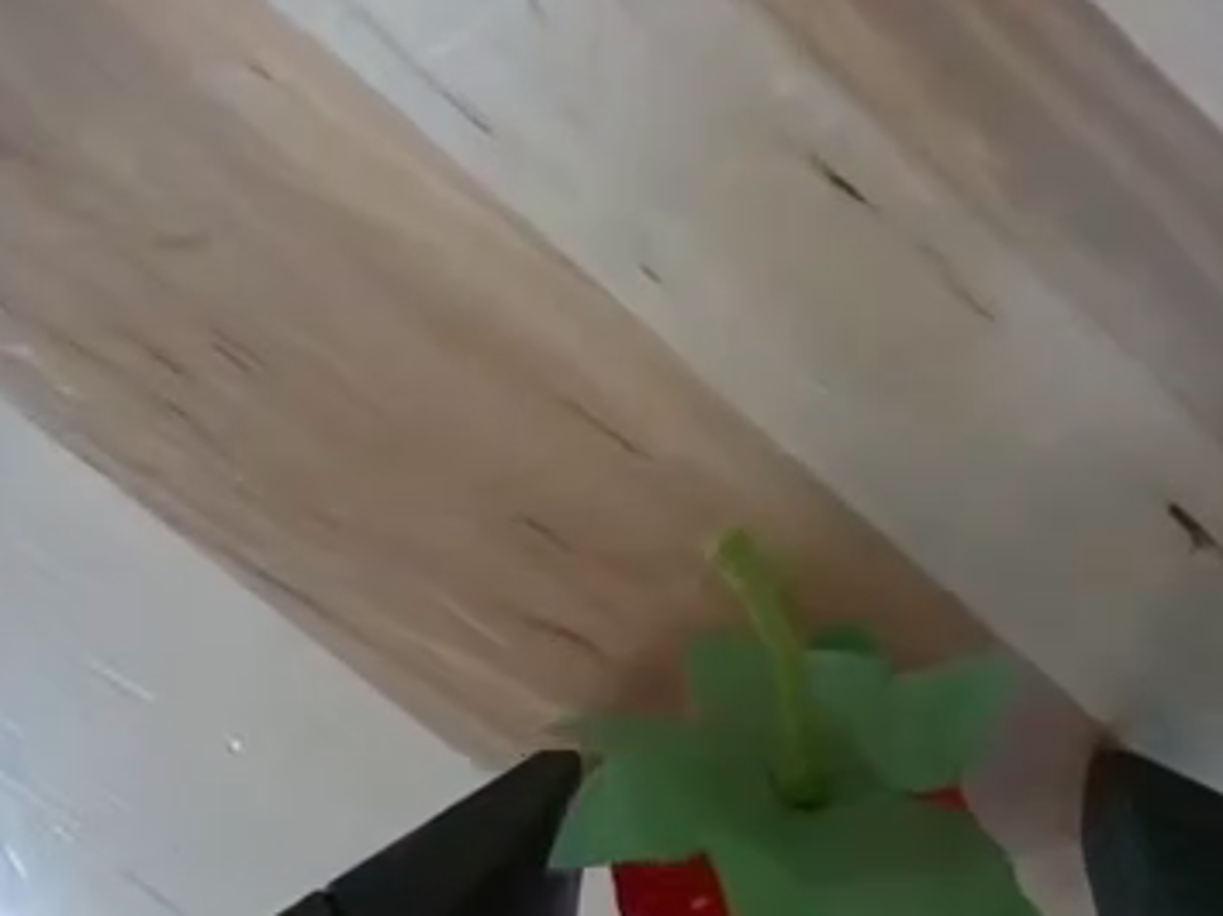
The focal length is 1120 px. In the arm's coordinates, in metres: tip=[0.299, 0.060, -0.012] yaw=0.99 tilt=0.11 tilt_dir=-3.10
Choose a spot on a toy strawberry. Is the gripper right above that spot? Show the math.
Toy strawberry: pixel (799, 862)
Going straight down, the gripper lands at: (858, 811)
Gap right in the image ≈ -0.006 m
Gap up in the image ≈ 0.006 m (measured parallel to the ground, though from here the point appears below the landing spot)
Image right, in the arm's axes = (cos(yaw), sin(yaw)) = (cos(0.99), sin(0.99)) = (0.549, 0.836)
Image up, in the arm's axes = (-sin(yaw), cos(yaw)) = (-0.836, 0.549)
Move = gap right * image right + gap up * image up = -0.006 * (0.549, 0.836) + 0.006 * (-0.836, 0.549) = (-0.008, -0.002) m
Goal = tip + move = (0.299, 0.060) + (-0.008, -0.002) = (0.291, 0.058) m
Length of the move = sqrt((-0.008)^2 + (-0.002)^2) = 0.008 m
Lined up (within 0.02 m)? 0.008 < 0.02, so yes
